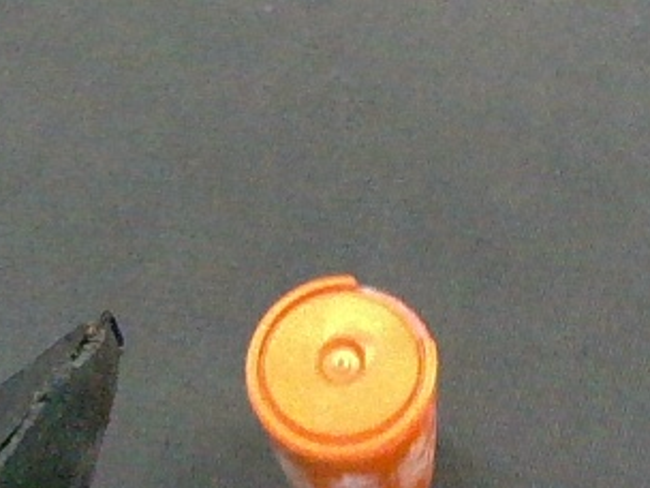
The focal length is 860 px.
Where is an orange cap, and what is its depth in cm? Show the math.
Pixel: (341, 369)
Endpoints: (272, 442), (437, 362)
Size in pixels = sqrt((437 - 272)**2 + (442 - 362)**2) = 183 px
Real size ~ 4.3 cm
Depth = focal length * real size / size in pixels = 860 * 4.3 / 183 = 20.2 cm
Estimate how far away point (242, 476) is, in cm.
26.8
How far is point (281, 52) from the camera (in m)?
0.39
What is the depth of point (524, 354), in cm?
29.0
